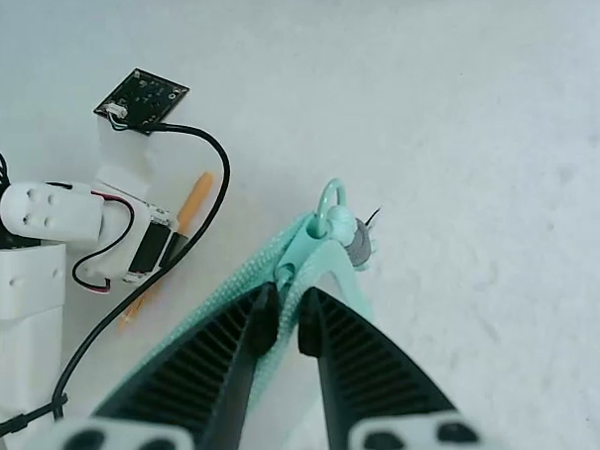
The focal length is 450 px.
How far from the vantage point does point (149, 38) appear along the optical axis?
1.264 ft

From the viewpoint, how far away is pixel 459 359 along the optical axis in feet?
0.95

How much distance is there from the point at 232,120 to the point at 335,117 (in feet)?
0.27

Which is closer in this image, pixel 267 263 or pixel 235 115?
pixel 267 263

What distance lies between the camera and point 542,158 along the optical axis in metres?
0.31

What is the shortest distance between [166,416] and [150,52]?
0.37m

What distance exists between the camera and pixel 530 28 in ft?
1.08

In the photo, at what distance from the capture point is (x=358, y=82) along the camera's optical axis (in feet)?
1.13

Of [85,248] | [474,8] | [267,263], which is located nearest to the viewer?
[267,263]

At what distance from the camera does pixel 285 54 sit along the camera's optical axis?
0.36 meters

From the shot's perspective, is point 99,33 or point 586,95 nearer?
point 586,95

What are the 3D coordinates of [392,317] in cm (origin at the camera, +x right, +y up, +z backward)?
(6.3, -6.3, -30.3)

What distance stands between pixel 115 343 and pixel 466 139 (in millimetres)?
297

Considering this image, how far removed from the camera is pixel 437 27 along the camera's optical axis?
34.1 cm

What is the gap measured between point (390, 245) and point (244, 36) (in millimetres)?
208

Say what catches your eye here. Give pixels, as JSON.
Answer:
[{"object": "pouch", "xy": [229, 289]}]

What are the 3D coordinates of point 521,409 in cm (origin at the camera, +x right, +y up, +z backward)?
(13.9, -11.6, -27.9)

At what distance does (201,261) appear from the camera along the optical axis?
336 mm
